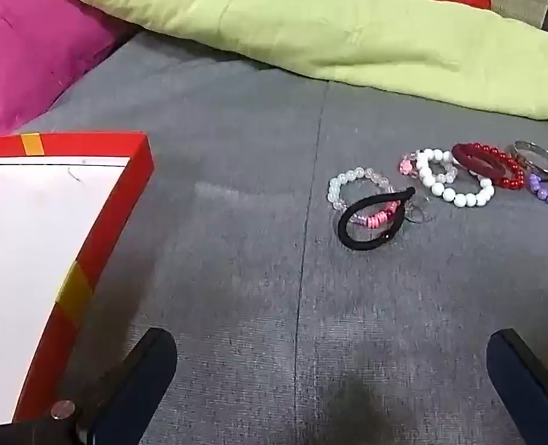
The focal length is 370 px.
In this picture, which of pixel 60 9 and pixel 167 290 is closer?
pixel 167 290

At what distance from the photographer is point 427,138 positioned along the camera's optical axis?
0.318 metres

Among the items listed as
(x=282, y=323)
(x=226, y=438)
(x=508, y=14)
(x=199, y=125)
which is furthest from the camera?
(x=508, y=14)

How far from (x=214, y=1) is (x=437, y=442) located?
1.451ft

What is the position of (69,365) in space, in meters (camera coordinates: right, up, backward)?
(-0.109, -0.072, -0.158)

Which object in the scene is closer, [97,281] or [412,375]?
[412,375]

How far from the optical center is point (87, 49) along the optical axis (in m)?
0.402

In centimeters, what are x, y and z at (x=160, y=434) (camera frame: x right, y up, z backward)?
(-5.5, -9.3, -13.9)

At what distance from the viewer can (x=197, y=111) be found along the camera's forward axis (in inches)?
13.39

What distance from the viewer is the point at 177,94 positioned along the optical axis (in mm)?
365

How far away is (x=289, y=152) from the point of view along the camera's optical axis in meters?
0.292

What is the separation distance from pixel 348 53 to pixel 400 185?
0.201 m

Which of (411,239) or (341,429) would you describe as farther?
(411,239)

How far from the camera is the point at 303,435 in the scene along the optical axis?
0.140 m

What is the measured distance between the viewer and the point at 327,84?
398mm

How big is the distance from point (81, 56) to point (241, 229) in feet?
1.200

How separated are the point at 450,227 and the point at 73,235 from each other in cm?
25.6

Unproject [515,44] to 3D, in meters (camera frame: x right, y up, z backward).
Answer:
(0.332, 0.259, -0.390)

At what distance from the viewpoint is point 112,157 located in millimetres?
262

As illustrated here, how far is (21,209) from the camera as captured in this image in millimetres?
235

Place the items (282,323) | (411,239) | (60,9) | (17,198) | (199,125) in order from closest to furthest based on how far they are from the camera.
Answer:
(282,323)
(411,239)
(17,198)
(199,125)
(60,9)

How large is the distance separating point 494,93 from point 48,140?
1.592 feet

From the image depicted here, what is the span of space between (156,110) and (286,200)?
0.182 m
